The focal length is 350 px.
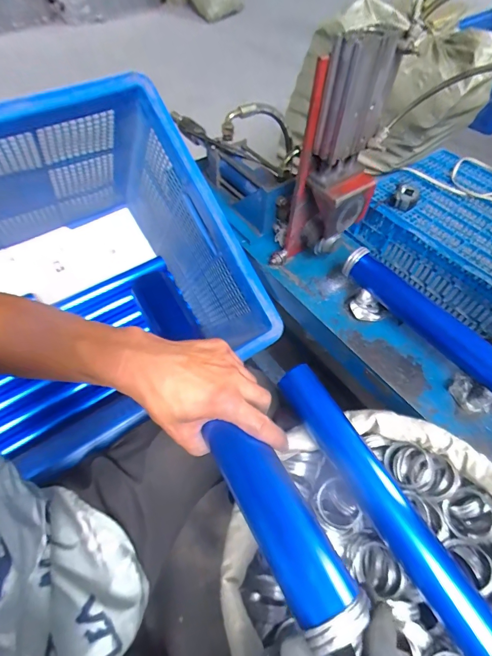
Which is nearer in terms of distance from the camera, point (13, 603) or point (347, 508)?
point (13, 603)

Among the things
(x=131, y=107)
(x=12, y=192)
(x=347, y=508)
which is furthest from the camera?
(x=12, y=192)

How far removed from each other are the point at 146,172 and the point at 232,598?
0.88 meters

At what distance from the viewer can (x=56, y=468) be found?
1.747ft

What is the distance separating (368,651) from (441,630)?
240 millimetres

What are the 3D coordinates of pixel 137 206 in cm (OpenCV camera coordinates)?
(-34.4, -38.6, 111.6)

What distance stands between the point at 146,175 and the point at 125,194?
21.0cm

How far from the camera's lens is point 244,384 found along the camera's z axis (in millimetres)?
316

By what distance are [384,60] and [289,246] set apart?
304 mm

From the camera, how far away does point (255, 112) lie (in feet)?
2.30

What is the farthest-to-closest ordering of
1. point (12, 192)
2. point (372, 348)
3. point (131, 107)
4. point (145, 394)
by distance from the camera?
point (12, 192) > point (131, 107) > point (372, 348) > point (145, 394)

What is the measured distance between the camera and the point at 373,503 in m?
0.48

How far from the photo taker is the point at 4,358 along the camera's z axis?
0.30m

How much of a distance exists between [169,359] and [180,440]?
75 mm

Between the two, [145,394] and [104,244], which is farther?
[104,244]

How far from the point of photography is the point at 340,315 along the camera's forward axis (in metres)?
0.60

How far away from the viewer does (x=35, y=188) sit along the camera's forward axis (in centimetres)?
87.2

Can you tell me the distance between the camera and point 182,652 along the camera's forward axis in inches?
28.29

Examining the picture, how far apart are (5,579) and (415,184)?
1.21 meters

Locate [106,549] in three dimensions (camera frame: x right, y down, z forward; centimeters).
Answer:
(-17.1, 27.2, 43.0)

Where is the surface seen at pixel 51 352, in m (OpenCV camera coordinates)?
(-0.165, 0.021, 0.299)

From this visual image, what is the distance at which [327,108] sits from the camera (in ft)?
1.44

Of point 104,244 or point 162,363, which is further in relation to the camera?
point 104,244
